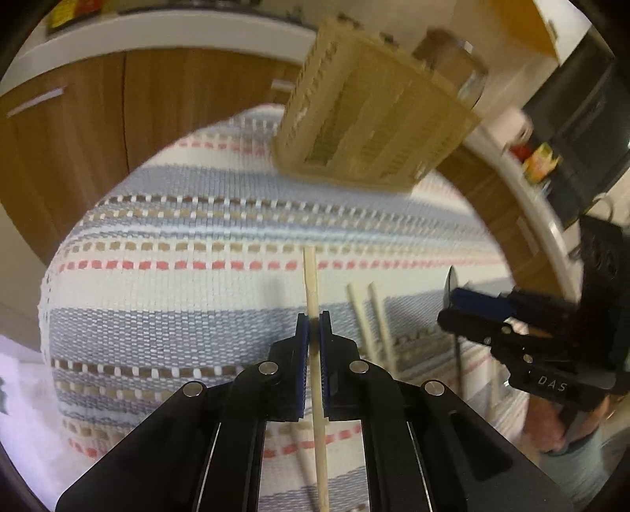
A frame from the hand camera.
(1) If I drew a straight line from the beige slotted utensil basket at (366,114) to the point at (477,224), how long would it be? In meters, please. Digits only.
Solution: 0.319
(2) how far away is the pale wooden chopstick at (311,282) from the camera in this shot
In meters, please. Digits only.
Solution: 0.135
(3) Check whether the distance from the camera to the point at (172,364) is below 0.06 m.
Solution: no
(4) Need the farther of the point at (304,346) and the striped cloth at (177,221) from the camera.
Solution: striped cloth at (177,221)
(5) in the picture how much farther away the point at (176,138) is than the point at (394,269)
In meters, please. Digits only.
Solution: 0.100
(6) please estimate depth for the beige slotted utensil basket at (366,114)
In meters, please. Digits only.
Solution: 0.165
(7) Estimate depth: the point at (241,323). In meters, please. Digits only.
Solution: 0.143
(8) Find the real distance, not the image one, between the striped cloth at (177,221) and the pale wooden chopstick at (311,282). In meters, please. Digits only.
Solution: 0.108
